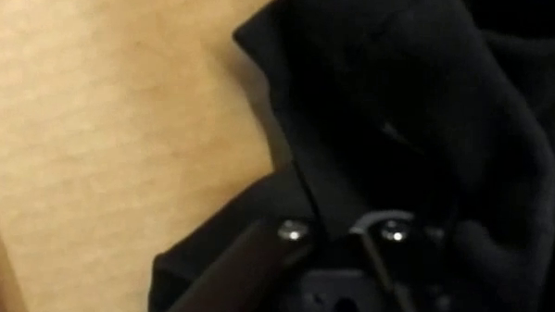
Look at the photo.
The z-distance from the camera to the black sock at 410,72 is 14 cm.
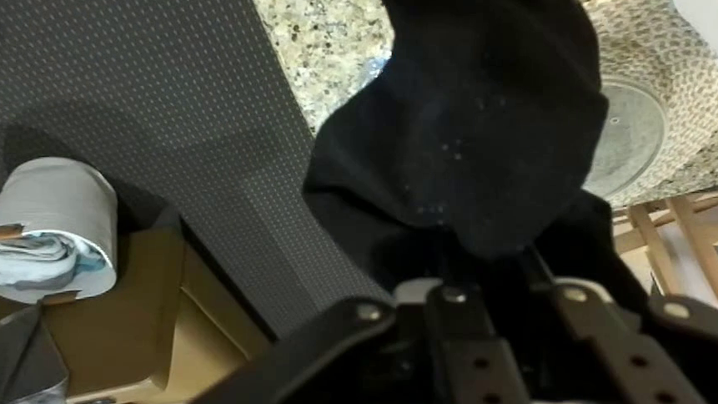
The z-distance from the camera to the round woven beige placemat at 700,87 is 75 cm.
